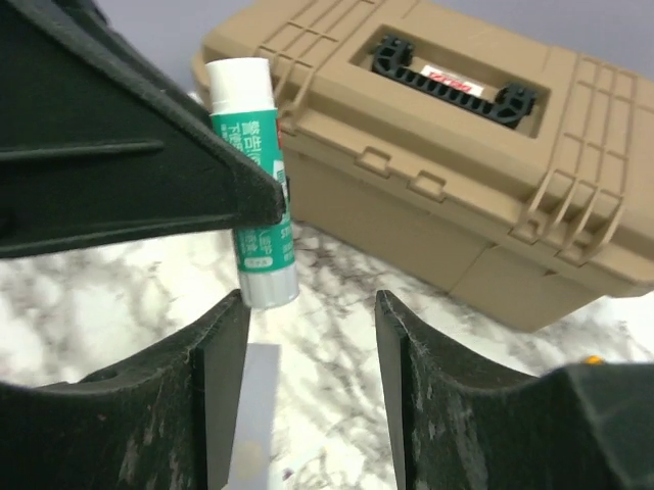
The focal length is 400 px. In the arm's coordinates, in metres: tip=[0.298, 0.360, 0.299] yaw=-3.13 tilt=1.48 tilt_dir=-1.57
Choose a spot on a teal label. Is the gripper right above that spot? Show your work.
Teal label: at (264, 249)
Where the gripper would land: (285, 436)
Offset right in the image: about -0.018 m
Offset up in the image: about -0.001 m
Image right, in the arm's axes = (cos(yaw), sin(yaw)) = (cos(-3.13), sin(-3.13)) = (-1.000, -0.012)
Image up, in the arm's axes = (-sin(yaw), cos(yaw)) = (0.012, -1.000)
Move = offset right * image right + offset up * image up = -0.018 * (-1.000, -0.012) + (-0.001) * (0.012, -1.000) = (0.018, 0.001) m
Goal = tip + move = (0.298, 0.360) + (0.018, 0.001) = (0.316, 0.361) m
Length of the move = sqrt(0.018^2 + 0.001^2) = 0.018 m
Lined up (within 0.02 m)? 0.018 < 0.02, so yes
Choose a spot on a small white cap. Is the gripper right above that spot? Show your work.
Small white cap: at (239, 81)
Where the gripper would land: (285, 436)
Offset right in the image: about -0.028 m
Offset up in the image: about 0.030 m
Image right, in the arm's axes = (cos(yaw), sin(yaw)) = (cos(-3.13), sin(-3.13)) = (-1.000, -0.012)
Image up, in the arm's axes = (-sin(yaw), cos(yaw)) = (0.012, -1.000)
Move = offset right * image right + offset up * image up = -0.028 * (-1.000, -0.012) + 0.030 * (0.012, -1.000) = (0.028, -0.030) m
Goal = tip + move = (0.298, 0.360) + (0.028, -0.030) = (0.326, 0.330) m
Length of the move = sqrt(0.028^2 + (-0.030)^2) = 0.041 m
Lined up (within 0.02 m)? 0.041 >= 0.02, so no
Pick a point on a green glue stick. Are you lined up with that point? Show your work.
Green glue stick: at (243, 111)
Where the gripper would land: (285, 436)
Offset right in the image: about -0.026 m
Offset up in the image: about 0.024 m
Image right, in the arm's axes = (cos(yaw), sin(yaw)) = (cos(-3.13), sin(-3.13)) = (-1.000, -0.012)
Image up, in the arm's axes = (-sin(yaw), cos(yaw)) = (0.012, -1.000)
Move = offset right * image right + offset up * image up = -0.026 * (-1.000, -0.012) + 0.024 * (0.012, -1.000) = (0.026, -0.024) m
Goal = tip + move = (0.298, 0.360) + (0.026, -0.024) = (0.324, 0.336) m
Length of the move = sqrt(0.026^2 + (-0.024)^2) = 0.035 m
Lined up (within 0.02 m)? 0.035 >= 0.02, so no
